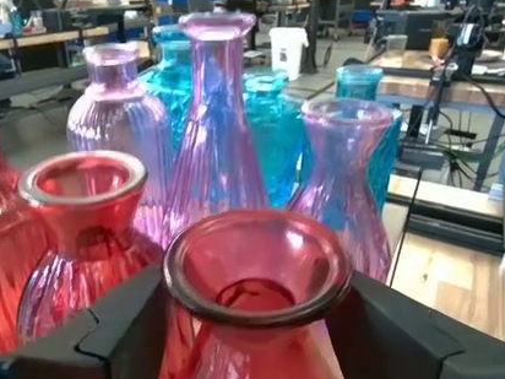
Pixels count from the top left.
**Should the jaws be shifted right to match up with the ribbed pink vase located at (348, 123)?**
yes

**Work out where to send the fingers, relative to themselves, to reach the red vase located at (258, 270). Answer in a sentence.**
Using the gripper's own axes, the move from the fingertips to the red vase located at (258, 270) is 0.1 centimetres right, 0.4 centimetres up and 0.3 centimetres back.

**Determine the axial distance between the fingertips and the ribbed pink vase located at (348, 123). Answer in a sentence.**
Moving straight along its axis, the tool tip reaches the level of the ribbed pink vase located at (348, 123) after 6.8 centimetres.

